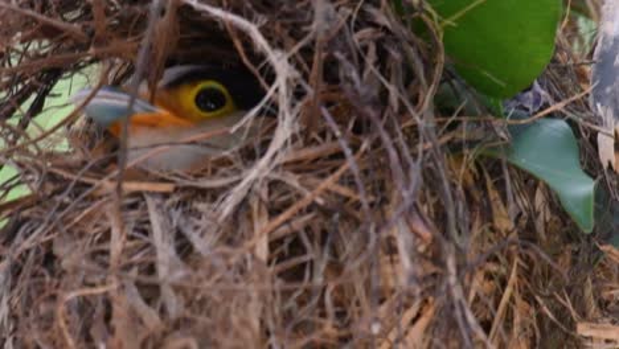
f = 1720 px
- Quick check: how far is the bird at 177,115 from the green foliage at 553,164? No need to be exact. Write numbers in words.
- Eight centimetres.
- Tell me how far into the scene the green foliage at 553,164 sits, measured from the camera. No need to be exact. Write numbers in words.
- Thirty-two centimetres.
